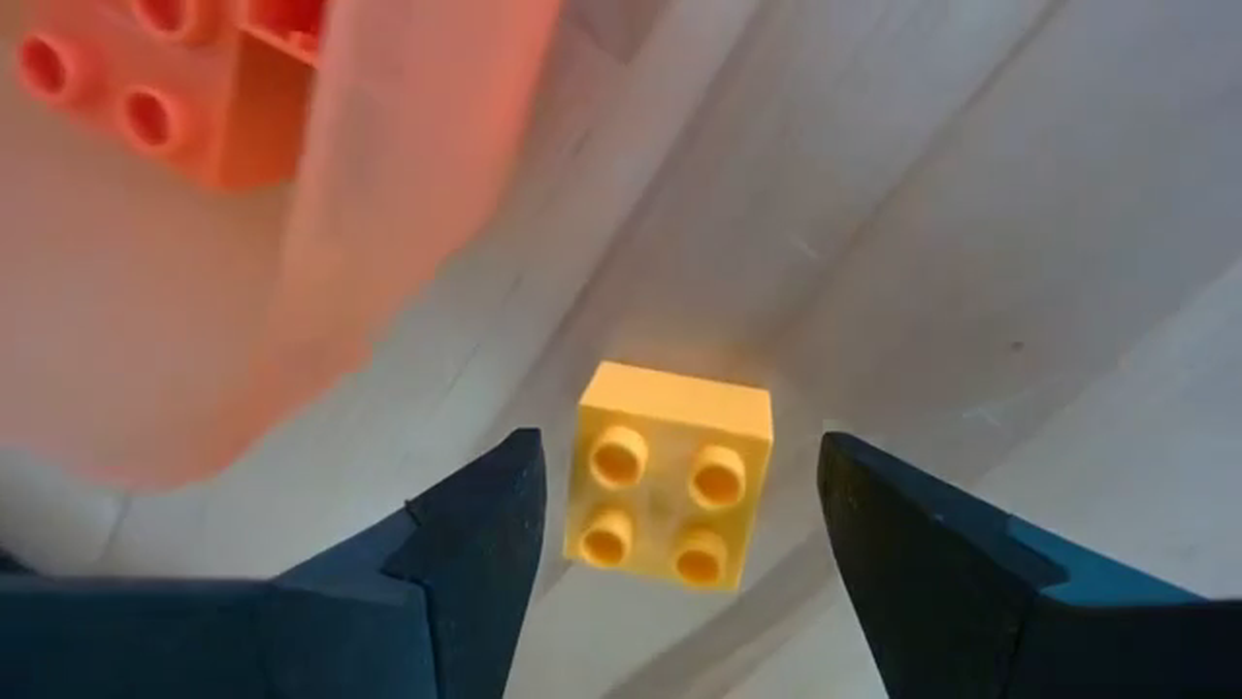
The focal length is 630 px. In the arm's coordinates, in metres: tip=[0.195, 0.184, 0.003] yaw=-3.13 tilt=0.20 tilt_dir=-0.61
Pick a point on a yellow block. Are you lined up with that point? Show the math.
Yellow block: pixel (668, 476)
Going straight down, the gripper lands at: (684, 466)
Error right in the picture: about -0.002 m
Error up in the picture: about 0.001 m
Picture right, in the arm's axes = (cos(yaw), sin(yaw)) = (cos(-3.13), sin(-3.13)) = (-1.000, -0.012)
Picture up, in the arm's axes = (-sin(yaw), cos(yaw)) = (0.012, -1.000)
Move = error right * picture right + error up * picture up = -0.002 * (-1.000, -0.012) + 0.001 * (0.012, -1.000) = (0.002, -0.001) m
New position = tip + move = (0.195, 0.184) + (0.002, -0.001) = (0.197, 0.183) m
Distance to move = sqrt(0.002^2 + (-0.001)^2) = 0.002 m
Lined up (within 0.02 m)? 0.002 < 0.02, so yes
